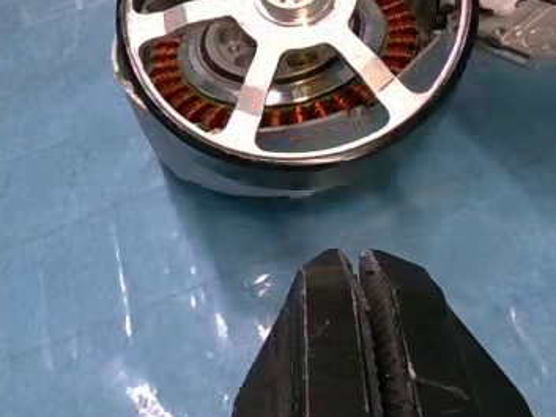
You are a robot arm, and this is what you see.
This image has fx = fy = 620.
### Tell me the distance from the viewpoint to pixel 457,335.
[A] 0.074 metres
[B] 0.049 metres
[A] 0.074 metres

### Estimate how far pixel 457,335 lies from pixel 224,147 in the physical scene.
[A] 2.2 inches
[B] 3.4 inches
[B] 3.4 inches

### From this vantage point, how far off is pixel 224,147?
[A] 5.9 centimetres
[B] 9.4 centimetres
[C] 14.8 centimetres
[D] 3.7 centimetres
[C] 14.8 centimetres

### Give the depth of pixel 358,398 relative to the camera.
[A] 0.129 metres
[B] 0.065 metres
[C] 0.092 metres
[B] 0.065 metres

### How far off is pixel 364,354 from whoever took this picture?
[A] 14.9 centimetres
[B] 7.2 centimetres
[B] 7.2 centimetres

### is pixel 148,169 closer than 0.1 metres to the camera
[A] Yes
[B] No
[B] No

